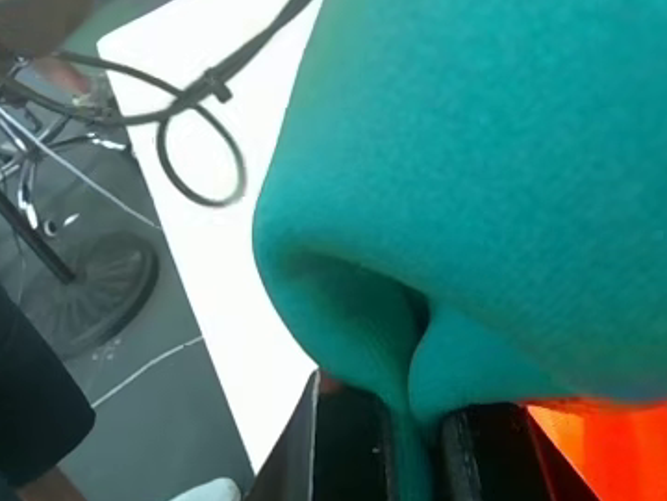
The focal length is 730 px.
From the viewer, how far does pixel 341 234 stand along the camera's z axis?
0.066 m

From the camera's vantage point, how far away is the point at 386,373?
73 millimetres

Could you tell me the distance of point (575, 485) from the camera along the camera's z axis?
63 mm

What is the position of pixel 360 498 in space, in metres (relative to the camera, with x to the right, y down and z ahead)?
(0.002, 0.021, 0.062)

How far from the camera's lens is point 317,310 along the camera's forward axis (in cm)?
7.3

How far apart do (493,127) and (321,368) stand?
0.032 meters

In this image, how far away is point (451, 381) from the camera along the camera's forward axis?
0.071 m

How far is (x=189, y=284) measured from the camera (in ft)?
1.346

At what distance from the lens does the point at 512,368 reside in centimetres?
6.7

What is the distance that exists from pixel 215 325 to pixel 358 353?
31.0cm

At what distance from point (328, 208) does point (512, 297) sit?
1.8 cm

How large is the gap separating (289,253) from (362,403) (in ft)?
0.053

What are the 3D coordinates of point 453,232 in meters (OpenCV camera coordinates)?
(0.010, -0.001, 0.061)

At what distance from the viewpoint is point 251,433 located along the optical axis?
1.040 feet

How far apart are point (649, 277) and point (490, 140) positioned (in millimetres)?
17

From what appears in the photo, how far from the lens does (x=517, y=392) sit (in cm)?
6.9

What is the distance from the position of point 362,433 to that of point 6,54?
0.300 meters

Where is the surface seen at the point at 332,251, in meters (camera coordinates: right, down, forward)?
(0.000, 0.000, 0.069)
